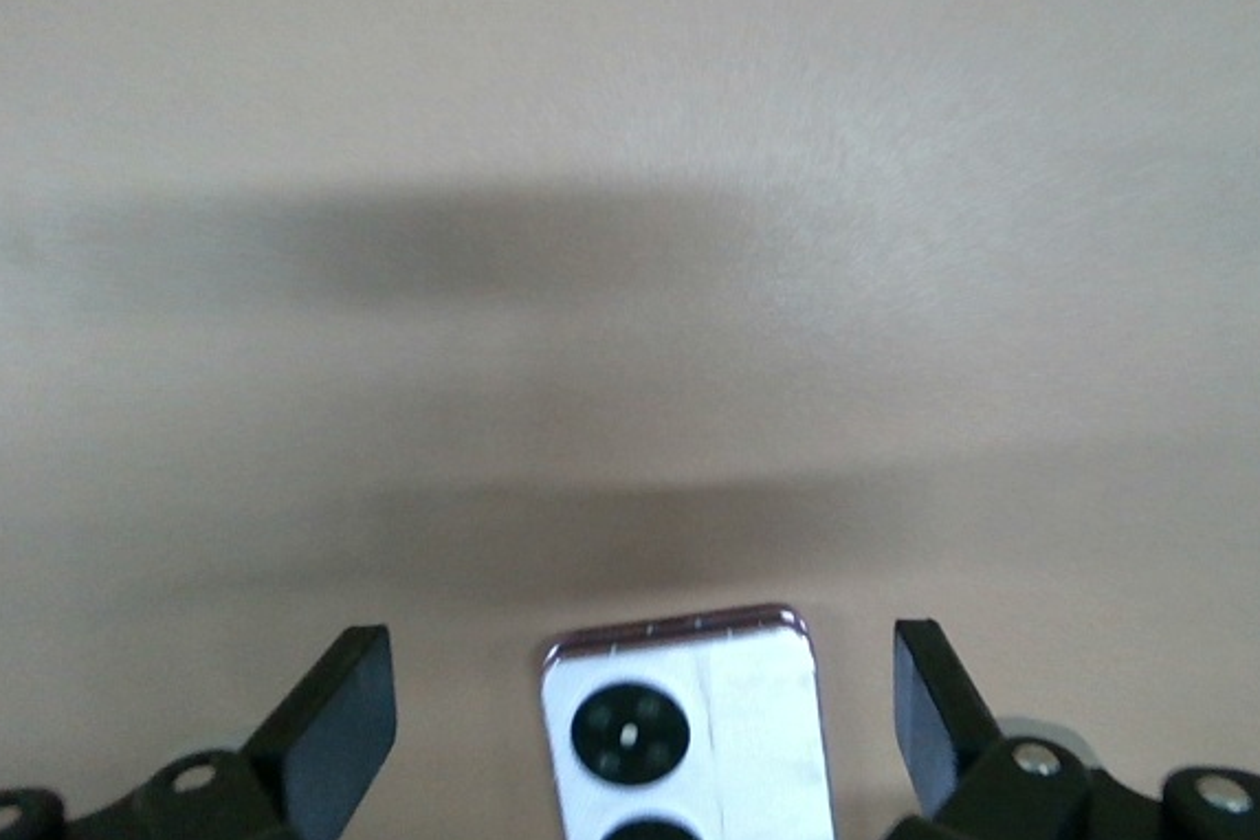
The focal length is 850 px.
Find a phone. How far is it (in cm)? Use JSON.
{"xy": [682, 720], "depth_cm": 23.3}
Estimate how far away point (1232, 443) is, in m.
0.231
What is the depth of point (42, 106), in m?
0.212
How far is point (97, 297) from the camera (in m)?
0.218
